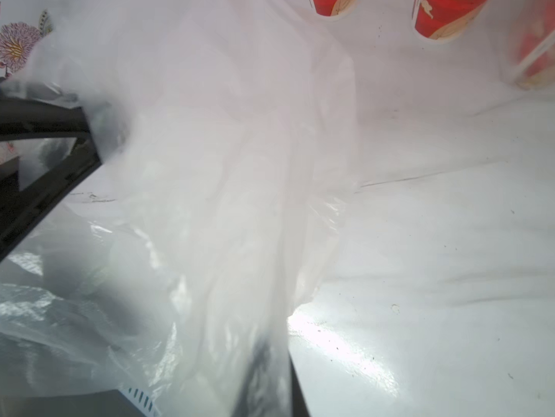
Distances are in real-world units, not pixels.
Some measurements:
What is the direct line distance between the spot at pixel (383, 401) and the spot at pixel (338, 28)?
0.409 metres
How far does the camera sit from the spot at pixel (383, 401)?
0.294 metres
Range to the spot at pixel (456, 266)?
0.276 metres
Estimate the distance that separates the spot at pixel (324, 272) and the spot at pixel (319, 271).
0.005 metres
